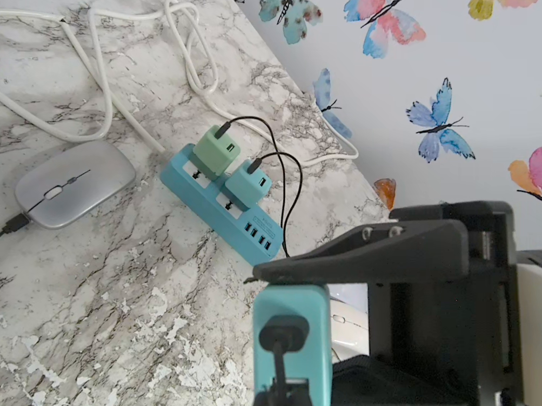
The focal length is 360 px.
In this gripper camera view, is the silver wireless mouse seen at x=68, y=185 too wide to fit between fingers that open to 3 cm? yes
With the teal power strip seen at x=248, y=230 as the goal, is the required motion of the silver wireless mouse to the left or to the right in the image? right
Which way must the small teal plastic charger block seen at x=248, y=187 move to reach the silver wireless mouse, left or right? left
